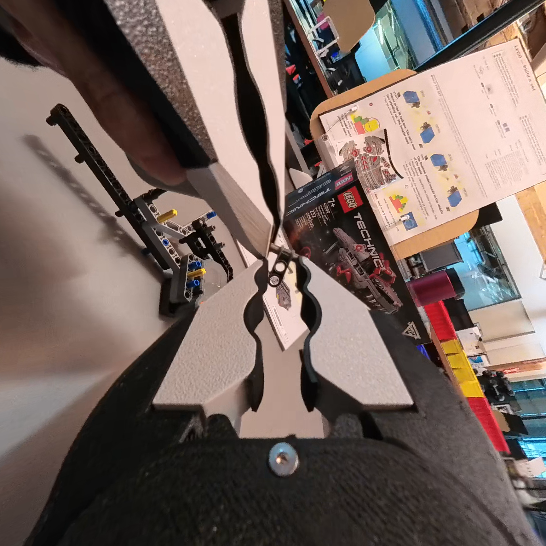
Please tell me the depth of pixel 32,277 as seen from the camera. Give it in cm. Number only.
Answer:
14.6
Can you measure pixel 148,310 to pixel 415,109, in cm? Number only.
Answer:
58.1
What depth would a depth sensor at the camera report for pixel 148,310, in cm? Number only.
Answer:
19.1
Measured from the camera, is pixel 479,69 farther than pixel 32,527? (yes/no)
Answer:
Yes
